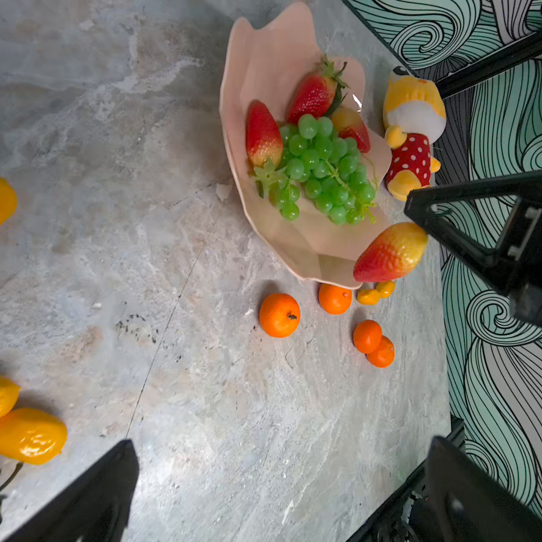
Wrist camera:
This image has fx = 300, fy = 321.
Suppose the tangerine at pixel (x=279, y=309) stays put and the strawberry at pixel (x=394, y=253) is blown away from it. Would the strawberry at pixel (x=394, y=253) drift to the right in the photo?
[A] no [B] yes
[B]
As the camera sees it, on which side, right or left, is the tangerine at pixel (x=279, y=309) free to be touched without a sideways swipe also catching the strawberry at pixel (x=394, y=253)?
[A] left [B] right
[A]
